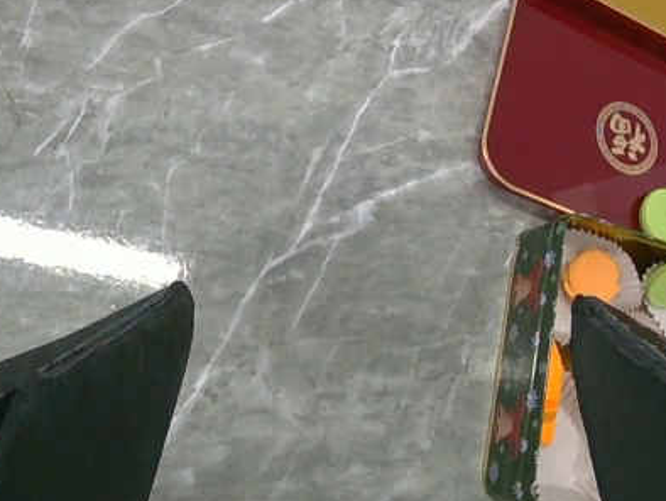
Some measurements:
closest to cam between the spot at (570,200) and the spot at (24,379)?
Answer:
spot at (24,379)
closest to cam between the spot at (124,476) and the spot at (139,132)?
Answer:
spot at (124,476)
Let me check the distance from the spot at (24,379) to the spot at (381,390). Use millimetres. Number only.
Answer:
301
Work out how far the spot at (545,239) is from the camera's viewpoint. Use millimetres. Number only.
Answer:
384
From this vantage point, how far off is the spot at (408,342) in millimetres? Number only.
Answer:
391
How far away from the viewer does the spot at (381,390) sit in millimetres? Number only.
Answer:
382
